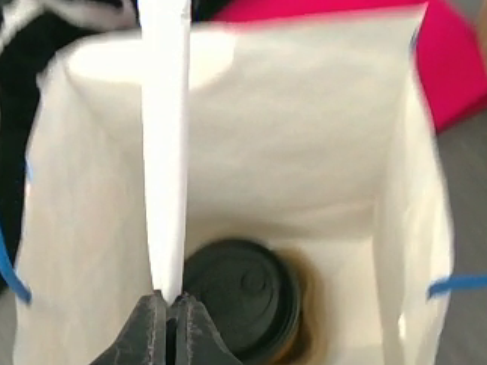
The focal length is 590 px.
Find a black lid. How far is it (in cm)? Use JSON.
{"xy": [249, 290], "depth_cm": 37.3}
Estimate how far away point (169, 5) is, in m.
0.11
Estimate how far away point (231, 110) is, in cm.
29.1
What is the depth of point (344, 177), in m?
0.37
